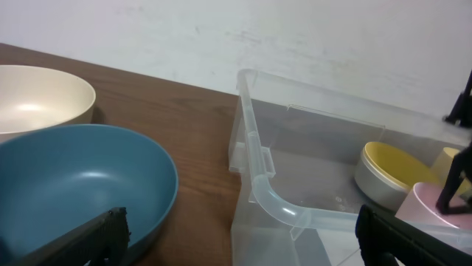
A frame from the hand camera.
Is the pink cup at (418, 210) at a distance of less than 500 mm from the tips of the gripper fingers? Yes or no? yes
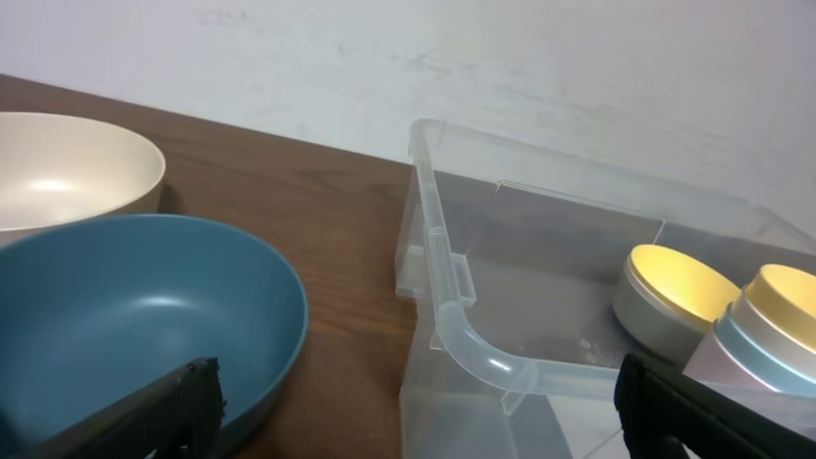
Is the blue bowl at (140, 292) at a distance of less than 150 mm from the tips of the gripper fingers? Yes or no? no
